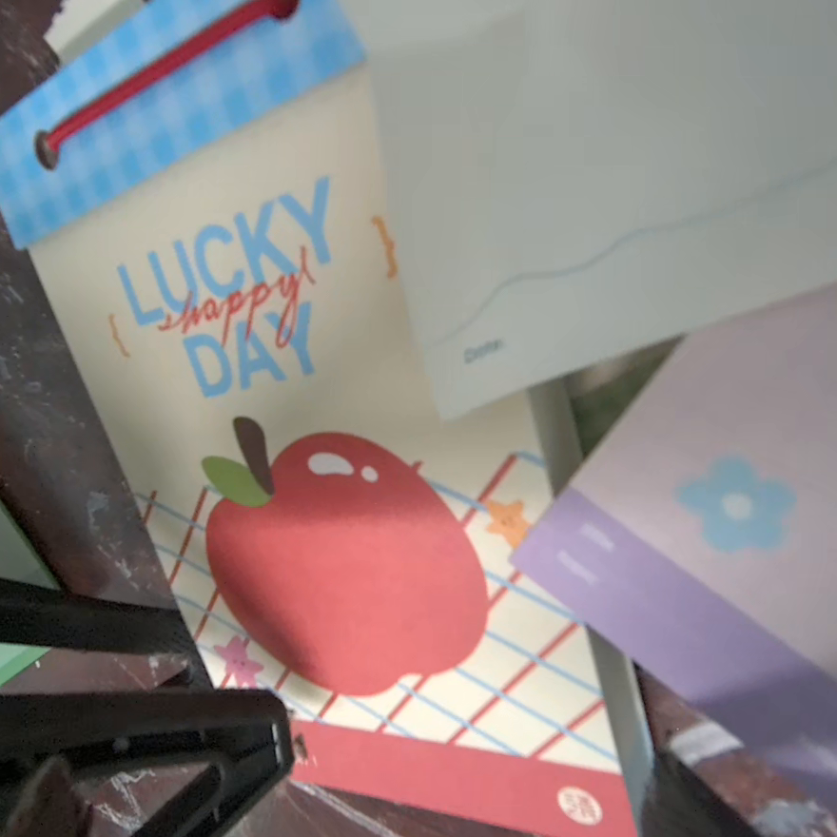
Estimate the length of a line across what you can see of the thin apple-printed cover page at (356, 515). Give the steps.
Actual size: about 12.5 cm
Opposite edges: (203, 150), (485, 821)
Size in the image = sqrt((485 - 203)^2 + (821 - 150)^2) = 728 px
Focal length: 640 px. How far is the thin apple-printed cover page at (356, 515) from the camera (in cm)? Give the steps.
Depth = focal length * actual size / size in the image = 640 * 12.5 / 728 = 11.0 cm
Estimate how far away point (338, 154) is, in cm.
8.9
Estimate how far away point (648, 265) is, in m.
0.076
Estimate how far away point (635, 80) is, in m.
0.071
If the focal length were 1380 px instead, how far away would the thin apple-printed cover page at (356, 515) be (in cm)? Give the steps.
Depth = focal length * actual size / size in the image = 1380 * 12.5 / 728 = 23.7 cm
